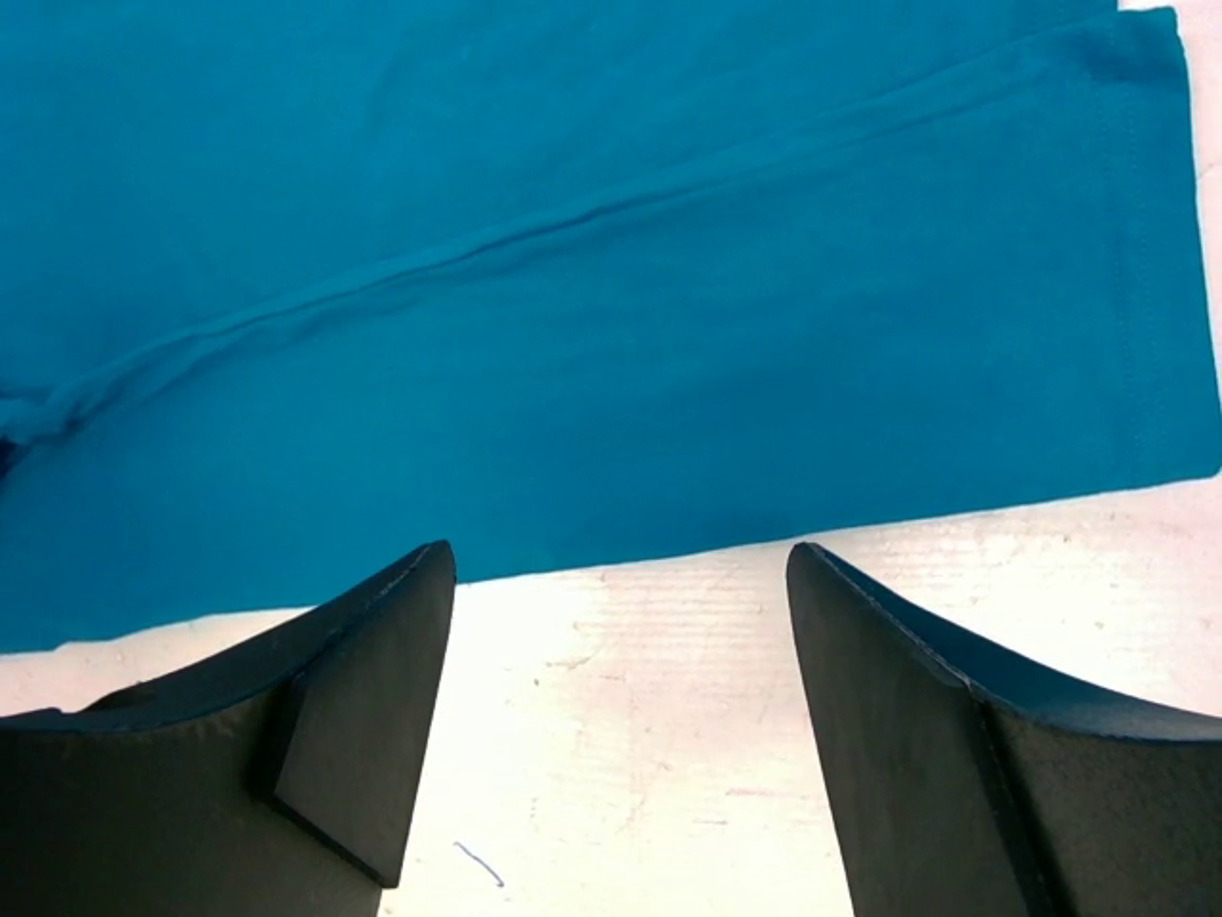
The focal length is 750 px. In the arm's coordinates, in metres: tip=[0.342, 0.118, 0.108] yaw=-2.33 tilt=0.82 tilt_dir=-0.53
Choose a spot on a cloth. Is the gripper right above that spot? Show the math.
Cloth: at (913, 300)
Going straight down, the gripper lands at: (693, 502)
Gap right in the picture: about 0.065 m
Gap up in the picture: about 0.061 m
Picture right, in the arm's axes = (cos(yaw), sin(yaw)) = (cos(-2.33), sin(-2.33)) = (-0.688, -0.725)
Picture up, in the arm's axes = (-sin(yaw), cos(yaw)) = (0.725, -0.688)
Move = gap right * picture right + gap up * picture up = 0.065 * (-0.688, -0.725) + 0.061 * (0.725, -0.688) = (0.000, -0.089) m
New position = tip + move = (0.342, 0.118) + (0.000, -0.089) = (0.342, 0.029) m
Length of the move = sqrt(0.000^2 + (-0.089)^2) = 0.089 m
Lined up (within 0.02 m)? 0.089 >= 0.02, so no
